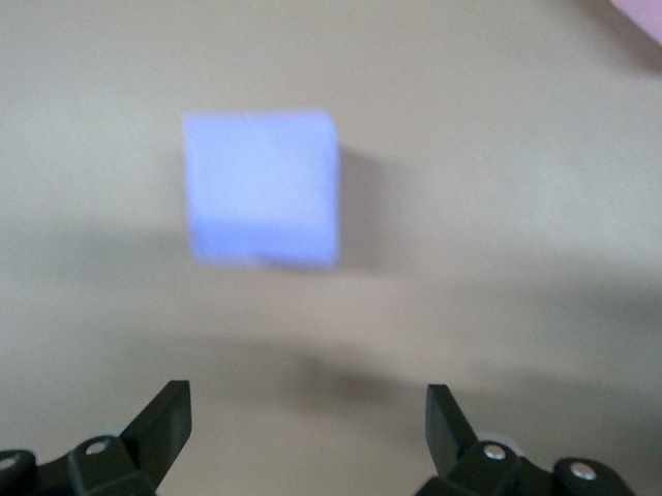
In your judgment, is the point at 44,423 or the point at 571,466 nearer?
the point at 571,466

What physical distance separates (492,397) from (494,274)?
6.9cm

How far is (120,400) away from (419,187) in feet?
0.704

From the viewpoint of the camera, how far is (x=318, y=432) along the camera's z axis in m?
0.231

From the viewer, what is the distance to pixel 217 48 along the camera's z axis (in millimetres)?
221

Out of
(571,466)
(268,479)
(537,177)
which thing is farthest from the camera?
(268,479)

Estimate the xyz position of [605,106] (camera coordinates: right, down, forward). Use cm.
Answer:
(14.4, -7.7, 21.0)

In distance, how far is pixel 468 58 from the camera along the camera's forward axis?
0.213 m

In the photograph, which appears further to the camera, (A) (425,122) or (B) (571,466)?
(A) (425,122)

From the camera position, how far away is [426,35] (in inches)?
8.42

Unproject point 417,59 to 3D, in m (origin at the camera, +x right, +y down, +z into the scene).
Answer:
(0.045, -0.104, 0.215)

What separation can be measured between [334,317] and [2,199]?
0.681ft

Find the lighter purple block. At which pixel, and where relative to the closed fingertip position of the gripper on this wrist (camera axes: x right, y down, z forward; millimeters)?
[263,187], offset (-19, -89, 1)

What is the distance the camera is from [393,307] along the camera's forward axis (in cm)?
22.4

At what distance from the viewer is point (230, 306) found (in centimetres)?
23.0

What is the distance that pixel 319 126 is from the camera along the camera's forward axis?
6.41 inches

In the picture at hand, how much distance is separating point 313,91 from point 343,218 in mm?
72

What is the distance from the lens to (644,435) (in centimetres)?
21.9
